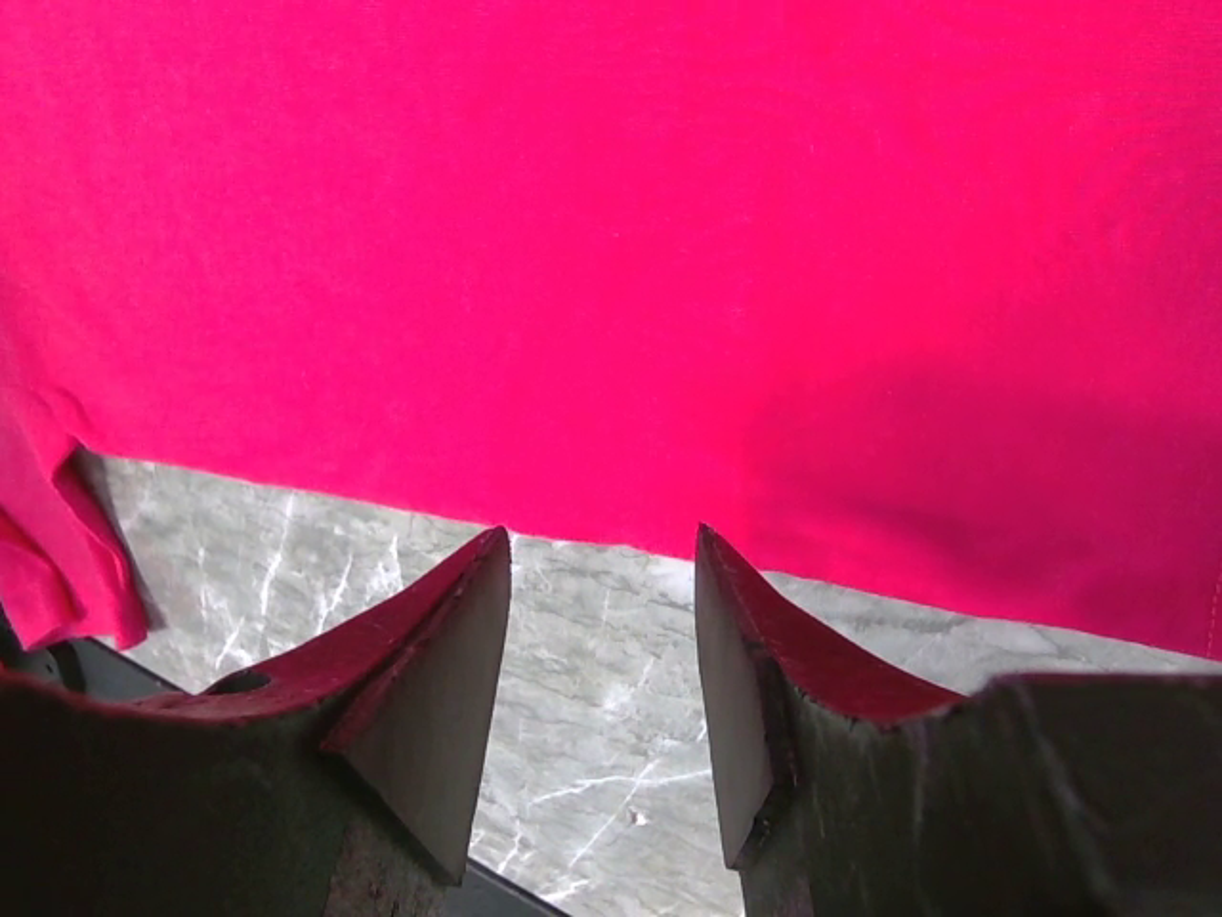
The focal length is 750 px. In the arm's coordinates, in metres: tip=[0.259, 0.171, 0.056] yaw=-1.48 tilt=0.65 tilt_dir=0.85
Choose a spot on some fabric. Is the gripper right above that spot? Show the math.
Fabric: at (837, 281)
Going straight down, the gripper lands at: (688, 465)
Error right in the picture ≈ 0.032 m
Error up in the picture ≈ 0.048 m
Picture right, in the arm's axes = (cos(yaw), sin(yaw)) = (cos(-1.48), sin(-1.48)) = (0.091, -0.996)
Picture up, in the arm's axes = (-sin(yaw), cos(yaw)) = (0.996, 0.091)
Move = error right × picture right + error up × picture up = 0.032 × (0.091, -0.996) + 0.048 × (0.996, 0.091) = (0.051, -0.028) m
Target = tip + move = (0.259, 0.171) + (0.051, -0.028) = (0.310, 0.143) m
Length of the move = √(0.051² + (-0.028)²) = 0.058 m
Lined up (within 0.02 m)? 0.058 ≥ 0.02, so no
